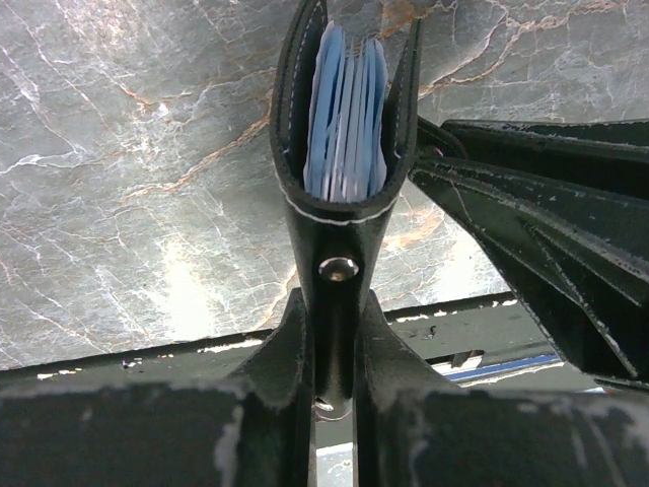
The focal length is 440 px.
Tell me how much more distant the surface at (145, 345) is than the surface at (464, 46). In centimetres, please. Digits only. 5.8
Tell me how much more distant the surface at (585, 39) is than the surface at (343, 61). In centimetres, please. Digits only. 5.2
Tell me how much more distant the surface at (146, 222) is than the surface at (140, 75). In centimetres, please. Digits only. 3.1
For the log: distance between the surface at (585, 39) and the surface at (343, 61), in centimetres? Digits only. 10.6
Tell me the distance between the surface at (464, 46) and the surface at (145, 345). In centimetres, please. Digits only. 17.8
